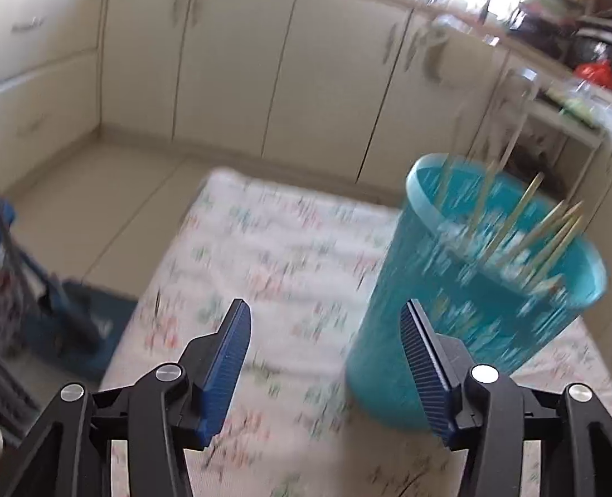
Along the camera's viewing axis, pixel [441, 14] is 83.6cm out.
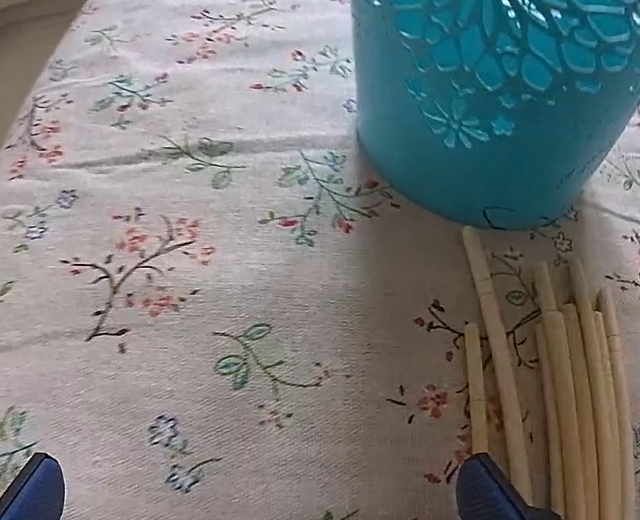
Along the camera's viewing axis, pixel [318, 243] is 16.7cm out.
